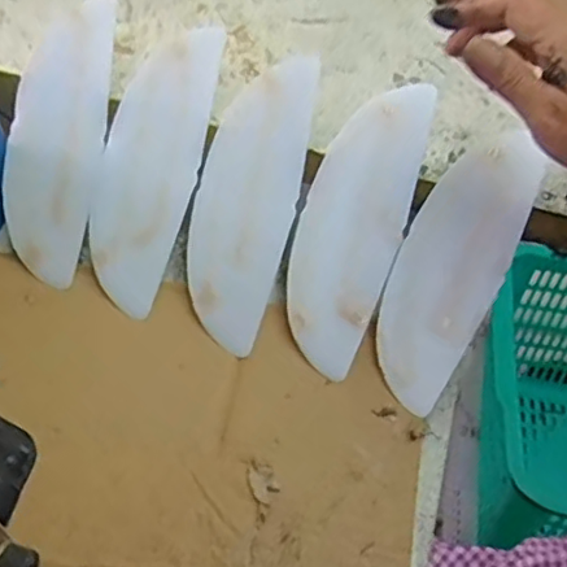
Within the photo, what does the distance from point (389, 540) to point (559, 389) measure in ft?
2.511

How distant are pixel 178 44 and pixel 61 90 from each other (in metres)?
0.096

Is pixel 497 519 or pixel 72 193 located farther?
pixel 497 519

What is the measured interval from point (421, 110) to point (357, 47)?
0.314 feet

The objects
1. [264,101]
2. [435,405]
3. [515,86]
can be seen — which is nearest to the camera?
[515,86]

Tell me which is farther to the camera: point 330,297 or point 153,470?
point 330,297

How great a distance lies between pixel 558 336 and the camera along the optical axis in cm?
108.3

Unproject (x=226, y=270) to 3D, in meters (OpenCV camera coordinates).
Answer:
(-0.042, -0.009, 0.541)

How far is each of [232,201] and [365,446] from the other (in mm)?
201

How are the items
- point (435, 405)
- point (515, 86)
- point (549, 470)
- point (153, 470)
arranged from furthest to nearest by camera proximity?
1. point (549, 470)
2. point (435, 405)
3. point (153, 470)
4. point (515, 86)

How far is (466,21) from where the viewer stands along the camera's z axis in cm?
42.9

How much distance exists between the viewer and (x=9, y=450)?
15.5 cm

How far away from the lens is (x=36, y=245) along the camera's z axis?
549 millimetres

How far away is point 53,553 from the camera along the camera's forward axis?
43.0 cm

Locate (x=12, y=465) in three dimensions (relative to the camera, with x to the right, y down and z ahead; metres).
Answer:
(-0.058, 0.039, 0.154)

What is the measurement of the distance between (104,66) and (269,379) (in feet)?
0.893

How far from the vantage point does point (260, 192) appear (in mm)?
549

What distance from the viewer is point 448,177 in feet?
1.803

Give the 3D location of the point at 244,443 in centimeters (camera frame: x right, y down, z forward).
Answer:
(-2.6, 10.6, 48.8)

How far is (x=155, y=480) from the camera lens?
0.457m

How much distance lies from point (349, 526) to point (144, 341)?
19.2cm

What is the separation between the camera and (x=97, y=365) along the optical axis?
514mm

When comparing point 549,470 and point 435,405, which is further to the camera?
point 549,470
